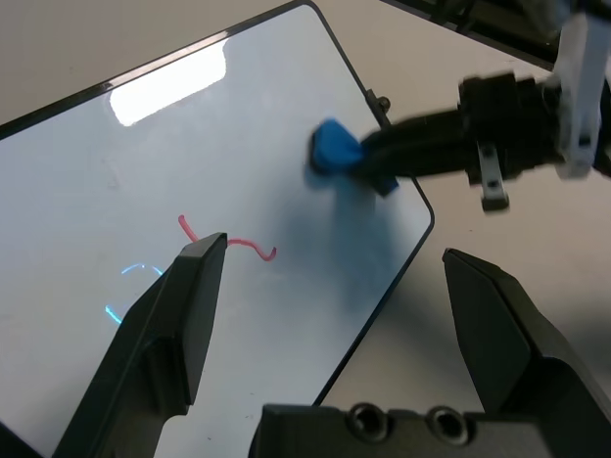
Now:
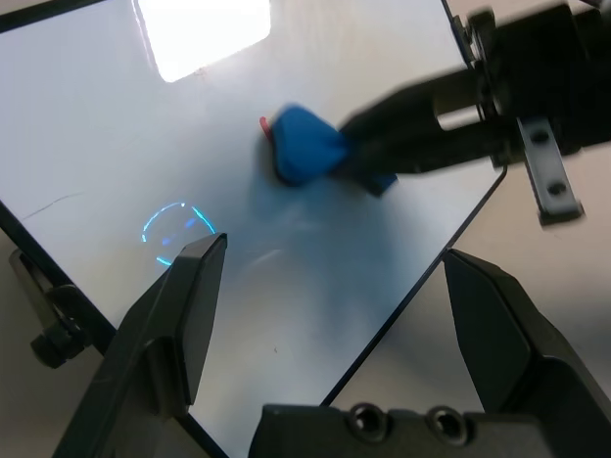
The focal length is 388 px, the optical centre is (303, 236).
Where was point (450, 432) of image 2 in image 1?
on the gripper
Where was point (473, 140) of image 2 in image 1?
moved
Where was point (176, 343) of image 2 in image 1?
on the gripper
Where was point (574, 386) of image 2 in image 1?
on the gripper
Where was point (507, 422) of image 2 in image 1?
on the gripper
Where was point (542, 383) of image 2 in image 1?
on the gripper
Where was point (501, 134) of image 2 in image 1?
moved
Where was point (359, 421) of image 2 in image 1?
on the gripper
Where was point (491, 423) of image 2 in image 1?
on the gripper
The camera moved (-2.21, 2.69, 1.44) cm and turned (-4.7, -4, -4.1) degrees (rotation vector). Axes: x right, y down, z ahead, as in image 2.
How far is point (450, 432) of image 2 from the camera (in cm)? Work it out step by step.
Match in image 1: it moves with the camera, so can't triangulate
Depth ≈ 6.0 cm
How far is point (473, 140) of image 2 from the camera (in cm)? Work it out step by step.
Match in image 1: it moved, so can't triangulate
Depth ≈ 16.9 cm
